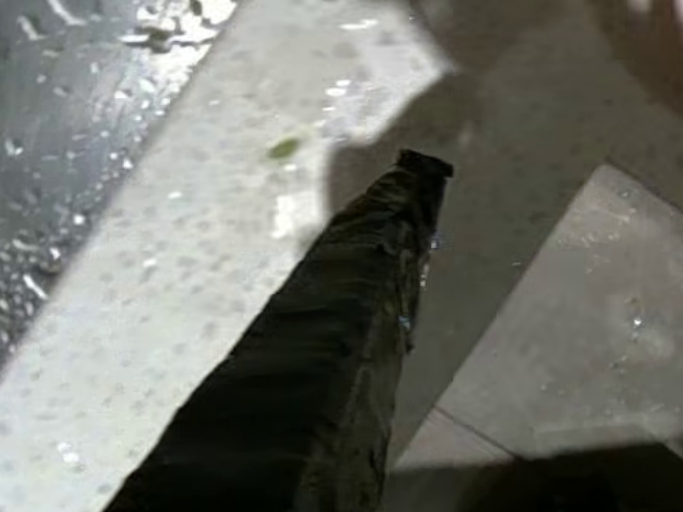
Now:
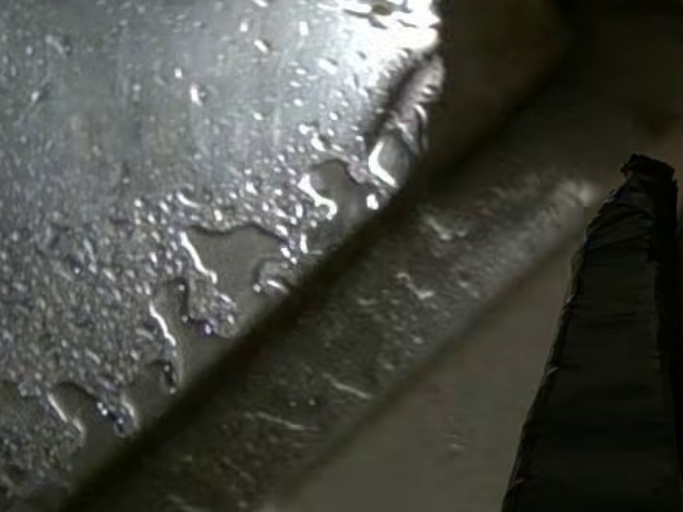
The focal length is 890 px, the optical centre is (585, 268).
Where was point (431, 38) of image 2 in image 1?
[207, 50]
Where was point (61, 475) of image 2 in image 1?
out of view
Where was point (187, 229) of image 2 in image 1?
[29, 272]
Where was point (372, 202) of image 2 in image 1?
hidden
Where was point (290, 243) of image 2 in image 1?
hidden
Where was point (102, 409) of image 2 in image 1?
out of view
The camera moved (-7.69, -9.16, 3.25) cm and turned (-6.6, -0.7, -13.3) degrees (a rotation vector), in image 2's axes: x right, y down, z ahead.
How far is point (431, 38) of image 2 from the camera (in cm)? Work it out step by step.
Same point in image 1: (207, 50)
Lens distortion: small
Without the rotation = (207, 50) rotated by (6.6, 0.7, 13.3) degrees = (279, -144)
Parallax in y = -144 - 38 = -182 px
Pixels from centre = -144 - 268 = -412 px
Depth = (focal length * move down - pixels from centre * move ahead) / parallax = (890 * (-9.16) - (-412) * 3.25) / (-182) = (-8152.4 - (-1339)) / (-182) = -6813.4 / (-182) = 37.4 cm
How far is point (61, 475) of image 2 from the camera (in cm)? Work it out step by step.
Same point in image 1: out of view, so can't triangulate
Estimated depth ≈ 43.2 cm
